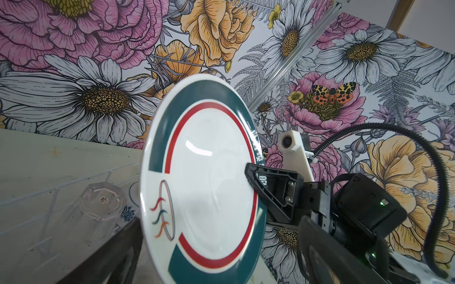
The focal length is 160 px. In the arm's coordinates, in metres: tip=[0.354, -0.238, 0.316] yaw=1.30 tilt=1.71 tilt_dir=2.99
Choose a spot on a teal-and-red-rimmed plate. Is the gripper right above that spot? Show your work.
Teal-and-red-rimmed plate: pixel (204, 211)
Spot straight below the gripper: (184, 266)
Error right in the image ≈ 0.004 m
Error up in the image ≈ 0.042 m
Image right, in the arm's axes = (cos(yaw), sin(yaw)) = (cos(1.30), sin(1.30)) = (0.267, 0.964)
Image up, in the arm's axes = (-sin(yaw), cos(yaw)) = (-0.964, 0.267)
Move = error right · image right + error up · image up = 0.004 · (0.267, 0.964) + 0.042 · (-0.964, 0.267) = (-0.039, 0.015) m
Target = tip + move = (0.354, -0.238) + (-0.039, 0.015) = (0.315, -0.223) m
Distance to move = √((-0.039)² + 0.015²) = 0.042 m
Lined up (within 0.02 m)? 0.042 ≥ 0.02, so no
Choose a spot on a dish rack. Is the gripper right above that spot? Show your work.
Dish rack: pixel (37, 222)
Spot straight below the gripper: (184, 266)
Error right in the image ≈ -0.150 m
Error up in the image ≈ 0.147 m
Image right, in the arm's axes = (cos(yaw), sin(yaw)) = (cos(1.30), sin(1.30)) = (0.267, 0.964)
Image up, in the arm's axes = (-sin(yaw), cos(yaw)) = (-0.964, 0.267)
Move = error right · image right + error up · image up = -0.150 · (0.267, 0.964) + 0.147 · (-0.964, 0.267) = (-0.182, -0.105) m
Target = tip + move = (0.354, -0.238) + (-0.182, -0.105) = (0.172, -0.343) m
Distance to move = √((-0.182)² + (-0.105)²) = 0.210 m
Lined up (within 0.02 m)? 0.210 ≥ 0.02, so no
